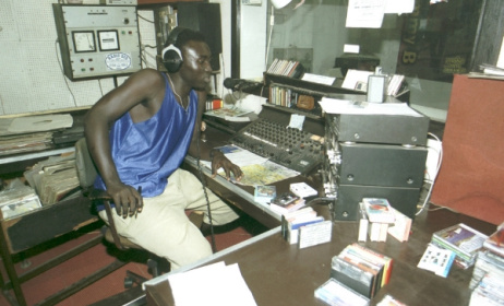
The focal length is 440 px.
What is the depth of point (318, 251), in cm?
139.0
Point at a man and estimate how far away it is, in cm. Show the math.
Pixel: (157, 153)
Edges: (172, 267), (175, 31)
Apparent size = sqrt((175 - 172)^2 + (267 - 31)^2) = 236 px
True size: about 101.2 cm
Distance from the camera = focal length * true size / apparent size = 440 * 101.2 / 236 = 188.7 cm
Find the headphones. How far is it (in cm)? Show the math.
Pixel: (172, 51)
Edges: (170, 72), (176, 27)
Apparent size = sqrt((176 - 170)^2 + (72 - 27)^2) = 45 px
True size: about 19.4 cm
Distance from the camera = focal length * true size / apparent size = 440 * 19.4 / 45 = 189.7 cm
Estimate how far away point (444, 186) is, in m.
1.65
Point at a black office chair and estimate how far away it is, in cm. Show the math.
Pixel: (106, 199)
Edges: (75, 143), (145, 280)
Apparent size = sqrt((145 - 75)^2 + (280 - 143)^2) = 154 px
True size: about 65.2 cm
Distance from the camera = focal length * true size / apparent size = 440 * 65.2 / 154 = 186.3 cm
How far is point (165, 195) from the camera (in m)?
1.97
